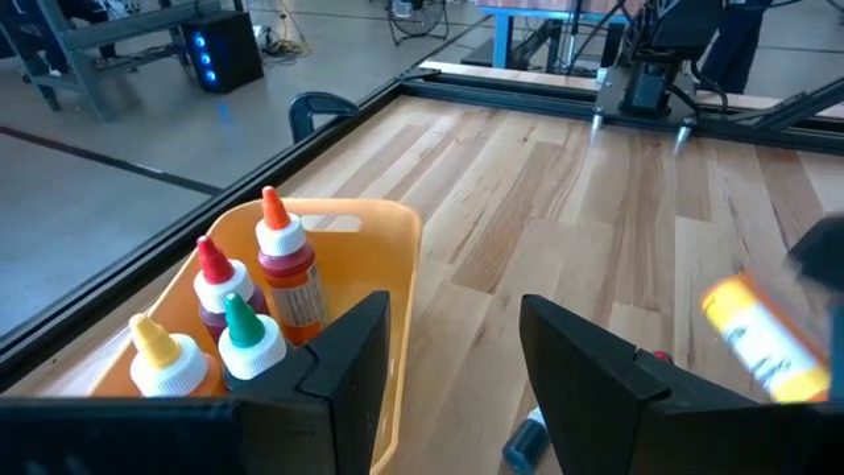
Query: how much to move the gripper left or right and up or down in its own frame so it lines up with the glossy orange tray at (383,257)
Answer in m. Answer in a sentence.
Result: In the gripper frame, pointing the fingers straight at the glossy orange tray at (383,257) calls for a shift of 0.044 metres to the left and 0.070 metres down.
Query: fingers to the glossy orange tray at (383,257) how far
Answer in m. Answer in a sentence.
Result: The straight-line distance between the gripper tips and the glossy orange tray at (383,257) is 0.230 metres.
